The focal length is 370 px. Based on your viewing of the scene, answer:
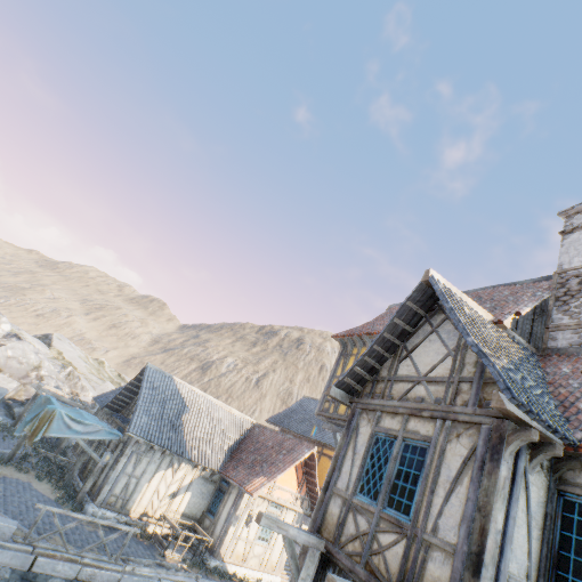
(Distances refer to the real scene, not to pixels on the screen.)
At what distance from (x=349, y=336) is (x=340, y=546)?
7.38m

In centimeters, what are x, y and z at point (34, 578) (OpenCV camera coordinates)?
(-731, 821, 1052)

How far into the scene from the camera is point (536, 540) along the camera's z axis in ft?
17.2

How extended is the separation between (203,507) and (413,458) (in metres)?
15.4

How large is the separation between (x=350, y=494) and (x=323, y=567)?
4.91ft

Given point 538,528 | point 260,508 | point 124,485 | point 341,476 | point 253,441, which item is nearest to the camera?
point 538,528

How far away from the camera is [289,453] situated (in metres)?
18.4

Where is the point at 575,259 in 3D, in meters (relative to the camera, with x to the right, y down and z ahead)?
(7.69, -0.83, 9.80)

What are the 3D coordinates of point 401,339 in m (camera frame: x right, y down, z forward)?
(2.66, 1.18, 8.79)

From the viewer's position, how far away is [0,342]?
2667 cm

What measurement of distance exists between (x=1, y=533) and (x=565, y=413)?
13974mm

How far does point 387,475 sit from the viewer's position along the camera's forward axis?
6907 millimetres

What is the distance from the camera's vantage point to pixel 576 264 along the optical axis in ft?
31.8

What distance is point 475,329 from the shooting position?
7065 millimetres

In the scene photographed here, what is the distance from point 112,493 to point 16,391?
14.6m

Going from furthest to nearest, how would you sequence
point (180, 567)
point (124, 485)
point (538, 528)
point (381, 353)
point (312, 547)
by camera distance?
point (124, 485), point (180, 567), point (381, 353), point (312, 547), point (538, 528)

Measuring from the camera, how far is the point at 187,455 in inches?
686

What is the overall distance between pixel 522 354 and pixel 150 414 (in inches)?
609

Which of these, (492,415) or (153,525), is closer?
(492,415)

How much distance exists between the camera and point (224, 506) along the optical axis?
682 inches

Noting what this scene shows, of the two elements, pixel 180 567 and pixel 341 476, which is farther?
pixel 180 567

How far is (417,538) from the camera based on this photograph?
18.7ft

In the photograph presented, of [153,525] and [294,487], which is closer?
[153,525]
